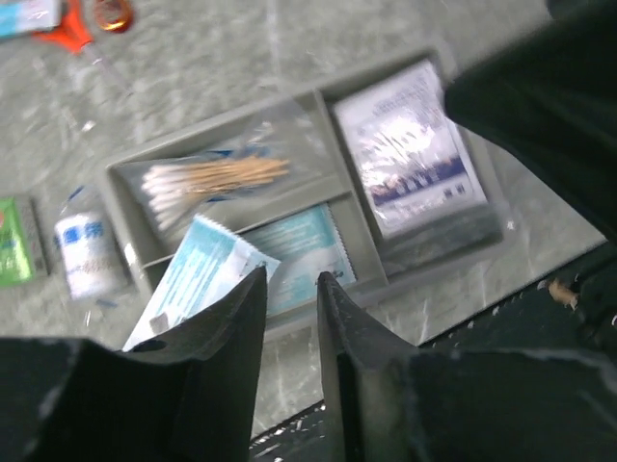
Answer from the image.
> Depth reading at the teal packet at (299,246)?
Somewhere near 26.4 centimeters.
> Work out how far pixel (135,419) is from the camera's viewpoint.
The camera is 4.5 centimeters from pixel (135,419).
> What's the depth to pixel (326,440)?
Its depth is about 27.3 centimeters.
> What's the camera's distance to pixel (137,282)?
I'd estimate 23.5 centimeters.
> What is the distance between pixel (65,71) and pixel (137,282), measured point to point?
Around 16.4 centimeters.
> Is pixel (65,71) nearer than 10 centimeters to the camera or not? (yes/no)
No.
